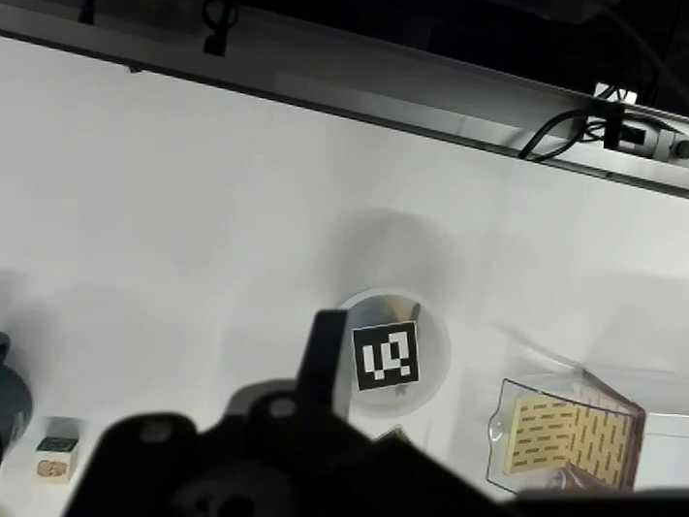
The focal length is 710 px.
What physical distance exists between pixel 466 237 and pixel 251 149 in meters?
0.222

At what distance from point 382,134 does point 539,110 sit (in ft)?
0.738

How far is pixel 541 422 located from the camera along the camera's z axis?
27.30 inches

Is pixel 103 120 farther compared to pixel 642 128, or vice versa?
pixel 642 128

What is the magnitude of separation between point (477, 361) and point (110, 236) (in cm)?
37.0

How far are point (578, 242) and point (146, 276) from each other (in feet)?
1.379

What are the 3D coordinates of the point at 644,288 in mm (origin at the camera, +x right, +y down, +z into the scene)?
(317, 32, 725)

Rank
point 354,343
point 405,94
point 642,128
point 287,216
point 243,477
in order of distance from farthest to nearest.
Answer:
point 642,128, point 405,94, point 287,216, point 354,343, point 243,477

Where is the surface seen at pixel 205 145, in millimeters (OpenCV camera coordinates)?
(-123, -102, 650)

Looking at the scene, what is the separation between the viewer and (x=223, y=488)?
11.5 cm

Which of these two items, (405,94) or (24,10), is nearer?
(24,10)

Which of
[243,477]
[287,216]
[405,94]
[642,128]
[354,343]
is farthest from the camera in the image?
[642,128]

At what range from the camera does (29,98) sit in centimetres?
62.9

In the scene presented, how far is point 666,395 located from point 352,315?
314 millimetres

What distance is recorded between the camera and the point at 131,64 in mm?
633

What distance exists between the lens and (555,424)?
2.297 ft

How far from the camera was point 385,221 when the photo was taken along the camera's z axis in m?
0.681

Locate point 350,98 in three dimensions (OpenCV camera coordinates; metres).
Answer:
(0.006, -0.159, 0.704)

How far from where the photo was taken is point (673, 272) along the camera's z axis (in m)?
0.726

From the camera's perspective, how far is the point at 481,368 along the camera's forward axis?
0.718 m

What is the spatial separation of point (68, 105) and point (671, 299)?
61.8 cm

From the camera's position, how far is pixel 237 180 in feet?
2.160

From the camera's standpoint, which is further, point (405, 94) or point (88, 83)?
point (405, 94)
